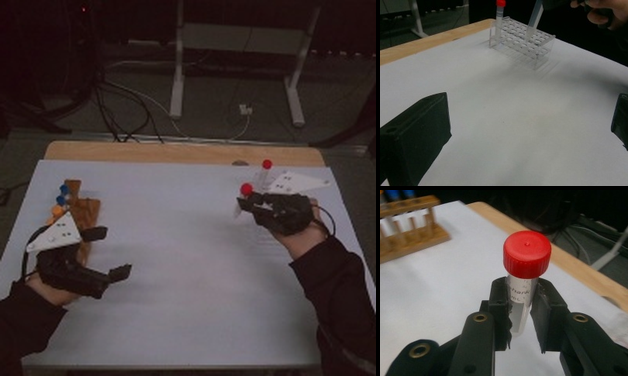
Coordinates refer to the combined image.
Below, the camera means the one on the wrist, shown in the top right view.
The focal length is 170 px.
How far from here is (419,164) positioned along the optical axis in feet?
0.223

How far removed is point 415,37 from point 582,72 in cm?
174.0

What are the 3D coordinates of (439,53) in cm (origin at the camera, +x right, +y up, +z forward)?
(-16.0, 9.8, 43.4)

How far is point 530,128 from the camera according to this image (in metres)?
0.290

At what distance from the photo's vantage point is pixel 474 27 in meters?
0.625

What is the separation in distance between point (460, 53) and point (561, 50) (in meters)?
0.311

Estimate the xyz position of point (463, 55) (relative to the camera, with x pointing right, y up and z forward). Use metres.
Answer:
(-0.103, 0.094, 0.438)

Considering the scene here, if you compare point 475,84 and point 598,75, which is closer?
point 475,84

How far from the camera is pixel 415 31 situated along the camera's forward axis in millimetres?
1752

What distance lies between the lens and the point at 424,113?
0.071 m

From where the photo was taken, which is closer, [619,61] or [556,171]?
[556,171]

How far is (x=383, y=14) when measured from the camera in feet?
6.088

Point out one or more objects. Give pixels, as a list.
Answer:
- clear plastic rack (523, 38)

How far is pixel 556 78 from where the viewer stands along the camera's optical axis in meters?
0.409

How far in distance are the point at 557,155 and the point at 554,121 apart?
69 mm

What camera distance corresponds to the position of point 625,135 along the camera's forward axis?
0.074 meters

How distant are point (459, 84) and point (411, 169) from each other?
0.302 m

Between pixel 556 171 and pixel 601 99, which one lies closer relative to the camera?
pixel 556 171
